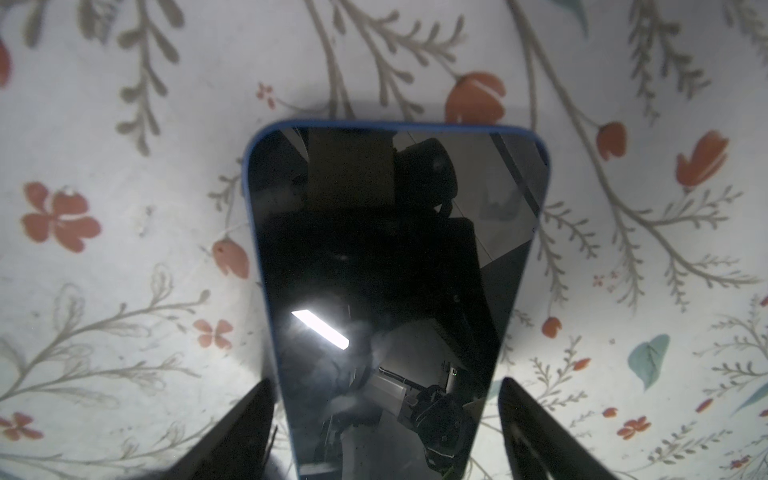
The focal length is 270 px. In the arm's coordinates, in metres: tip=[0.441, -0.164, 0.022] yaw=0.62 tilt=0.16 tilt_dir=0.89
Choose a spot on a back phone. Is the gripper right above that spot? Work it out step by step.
Back phone: at (390, 249)
Spot straight below the gripper: (382, 387)
Gap right in the picture ~ 0.003 m
Gap up in the picture ~ 0.051 m
Picture right, in the arm's axes = (cos(yaw), sin(yaw)) = (cos(0.62), sin(0.62)) = (0.814, 0.581)
Picture up, in the arm's axes = (-sin(yaw), cos(yaw)) = (-0.581, 0.814)
Move = gap right * picture right + gap up * picture up = 0.003 * (0.814, 0.581) + 0.051 * (-0.581, 0.814) = (-0.027, 0.043) m
Target = tip + move = (0.441, -0.164) + (-0.027, 0.043) = (0.414, -0.121) m
Distance to move = sqrt((-0.027)**2 + 0.043**2) = 0.051 m
Lined up (within 0.02 m)? 0.051 >= 0.02, so no
